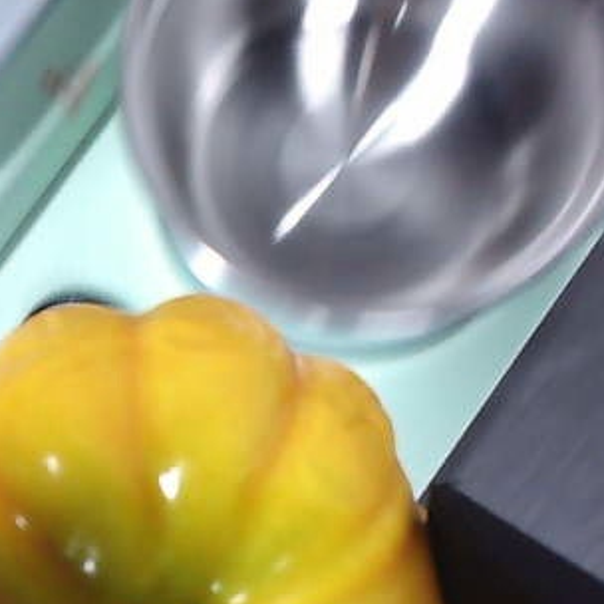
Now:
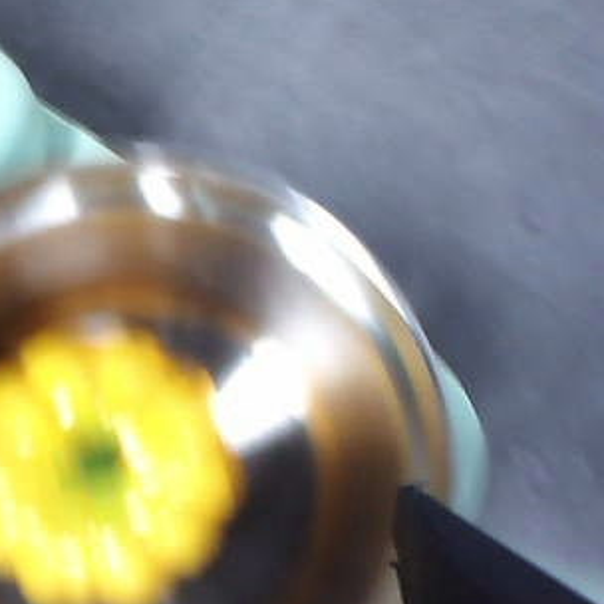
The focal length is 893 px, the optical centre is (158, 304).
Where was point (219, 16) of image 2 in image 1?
out of view
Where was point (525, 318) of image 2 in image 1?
out of view
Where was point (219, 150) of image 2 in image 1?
out of view
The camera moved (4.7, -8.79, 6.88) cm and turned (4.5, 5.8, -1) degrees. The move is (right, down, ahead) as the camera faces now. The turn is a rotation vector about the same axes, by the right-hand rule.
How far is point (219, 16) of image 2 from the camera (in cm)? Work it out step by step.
In image 1: out of view, so can't triangulate
Estimated depth ≈ 39.1 cm
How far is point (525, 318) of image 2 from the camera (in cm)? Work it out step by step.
In image 1: out of view, so can't triangulate
Estimated depth ≈ 35.5 cm
